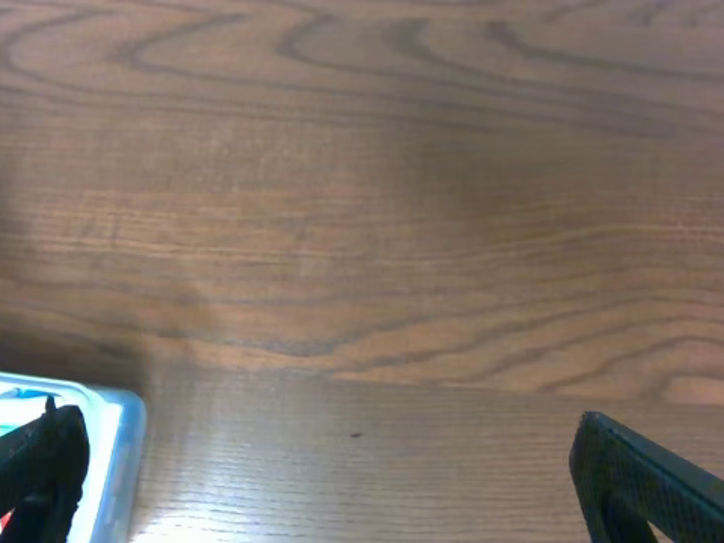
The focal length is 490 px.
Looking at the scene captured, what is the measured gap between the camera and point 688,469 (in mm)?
74

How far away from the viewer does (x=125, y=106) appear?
37.3cm

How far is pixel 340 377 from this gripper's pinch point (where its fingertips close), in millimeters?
243

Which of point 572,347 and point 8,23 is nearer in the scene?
point 572,347

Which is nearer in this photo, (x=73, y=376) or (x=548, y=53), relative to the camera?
(x=73, y=376)

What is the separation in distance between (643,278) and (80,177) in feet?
1.371

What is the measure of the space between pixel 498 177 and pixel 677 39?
7.13 inches

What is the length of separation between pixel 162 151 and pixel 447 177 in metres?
0.217

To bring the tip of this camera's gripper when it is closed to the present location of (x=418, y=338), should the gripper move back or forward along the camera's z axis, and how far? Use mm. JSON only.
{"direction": "forward", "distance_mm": 246}

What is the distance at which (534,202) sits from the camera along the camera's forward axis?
14.22 inches

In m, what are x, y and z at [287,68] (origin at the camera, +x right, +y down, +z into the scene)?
(-0.059, -0.160, 0.381)

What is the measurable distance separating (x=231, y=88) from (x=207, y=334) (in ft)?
0.630

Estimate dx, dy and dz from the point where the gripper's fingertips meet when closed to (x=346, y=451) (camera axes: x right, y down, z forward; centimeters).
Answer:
(-0.4, 8.5, 23.0)

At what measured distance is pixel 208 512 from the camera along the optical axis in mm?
315

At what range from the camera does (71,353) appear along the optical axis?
1.098 ft

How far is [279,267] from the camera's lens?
34.9cm

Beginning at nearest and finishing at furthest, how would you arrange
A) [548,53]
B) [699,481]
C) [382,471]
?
[699,481], [382,471], [548,53]

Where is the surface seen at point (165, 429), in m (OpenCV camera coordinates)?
(-0.135, 0.108, 0.326)

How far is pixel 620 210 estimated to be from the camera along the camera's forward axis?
360 mm

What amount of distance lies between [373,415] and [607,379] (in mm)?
158

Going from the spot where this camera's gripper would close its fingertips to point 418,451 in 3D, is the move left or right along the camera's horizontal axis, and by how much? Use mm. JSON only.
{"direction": "right", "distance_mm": 43}

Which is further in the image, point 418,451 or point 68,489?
point 418,451

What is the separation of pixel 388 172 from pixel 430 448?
0.195 m

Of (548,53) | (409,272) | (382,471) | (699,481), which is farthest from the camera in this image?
(548,53)

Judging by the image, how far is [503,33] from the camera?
0.389 meters

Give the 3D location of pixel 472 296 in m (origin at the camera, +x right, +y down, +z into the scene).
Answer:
(0.077, 0.017, 0.347)

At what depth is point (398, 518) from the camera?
1.039 ft
